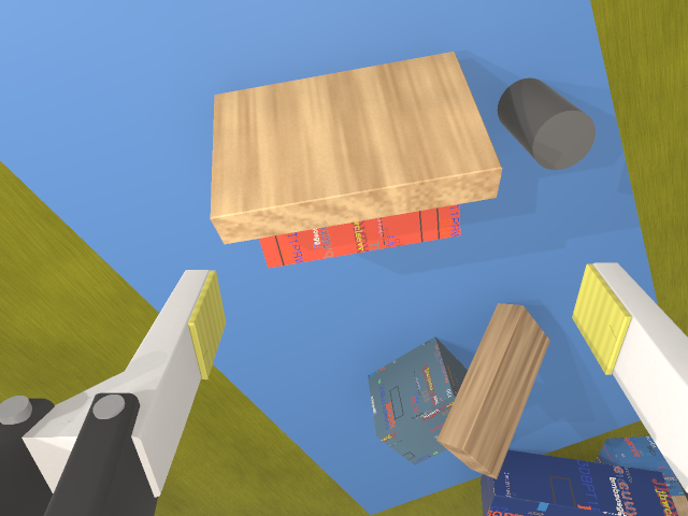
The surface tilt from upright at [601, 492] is 0 deg.
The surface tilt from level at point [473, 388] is 90 deg.
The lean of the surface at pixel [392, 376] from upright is 0 deg.
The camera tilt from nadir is 35 deg.
